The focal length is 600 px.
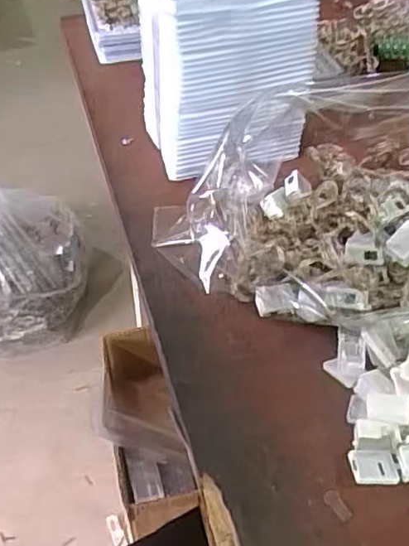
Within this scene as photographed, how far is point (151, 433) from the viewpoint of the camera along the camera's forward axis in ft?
2.685

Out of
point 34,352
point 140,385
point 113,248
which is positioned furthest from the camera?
point 113,248

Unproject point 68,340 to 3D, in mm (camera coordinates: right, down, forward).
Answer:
(-295, 146, 1315)

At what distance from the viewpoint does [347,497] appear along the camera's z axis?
1.160 feet

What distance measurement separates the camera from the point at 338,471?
0.361 metres

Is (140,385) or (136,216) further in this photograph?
(140,385)

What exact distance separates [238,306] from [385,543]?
183mm

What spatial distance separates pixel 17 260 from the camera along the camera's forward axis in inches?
48.72

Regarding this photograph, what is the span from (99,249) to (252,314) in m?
1.117

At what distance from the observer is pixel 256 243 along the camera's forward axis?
46.1 centimetres

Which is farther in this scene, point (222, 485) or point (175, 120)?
point (175, 120)

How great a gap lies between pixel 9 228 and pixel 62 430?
0.412 metres

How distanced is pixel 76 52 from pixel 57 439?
754mm

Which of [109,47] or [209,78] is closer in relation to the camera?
[209,78]

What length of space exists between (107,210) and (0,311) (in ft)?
1.506

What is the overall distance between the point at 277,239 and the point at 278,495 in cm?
18.6

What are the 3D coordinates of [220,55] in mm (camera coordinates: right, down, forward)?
(13, -174, 477)

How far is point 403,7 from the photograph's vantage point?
71.3cm

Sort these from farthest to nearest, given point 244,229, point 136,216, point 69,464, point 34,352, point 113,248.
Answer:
1. point 113,248
2. point 34,352
3. point 69,464
4. point 136,216
5. point 244,229

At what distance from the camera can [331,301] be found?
40.5 centimetres

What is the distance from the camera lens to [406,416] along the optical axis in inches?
14.34

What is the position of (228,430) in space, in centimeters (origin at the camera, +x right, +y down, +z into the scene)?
(1.5, 9.8, 38.4)

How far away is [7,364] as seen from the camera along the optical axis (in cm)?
125.6
